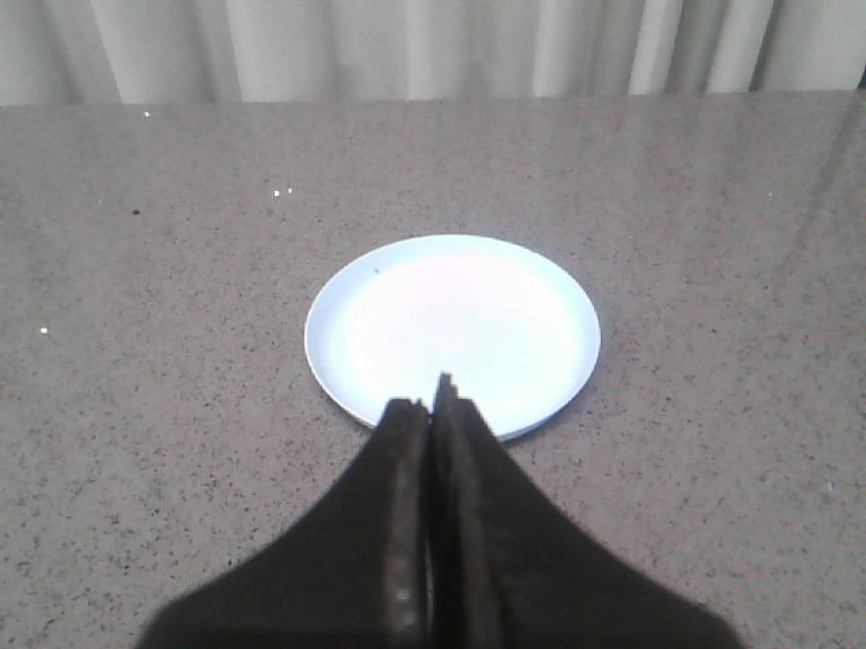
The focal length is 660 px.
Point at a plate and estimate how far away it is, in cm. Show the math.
Pixel: (479, 310)
Opposite edges: (307, 318), (598, 348)
Apparent size = √((598 − 307)² + (348 − 318)²) = 293 px
Physical size ≈ 18.1 cm
Distance from the camera = focal length × physical size ÷ apparent size = 660 × 18.1 ÷ 293 = 40.8 cm
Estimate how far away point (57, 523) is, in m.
0.339
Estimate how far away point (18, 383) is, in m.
0.410
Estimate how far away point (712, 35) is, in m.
0.685
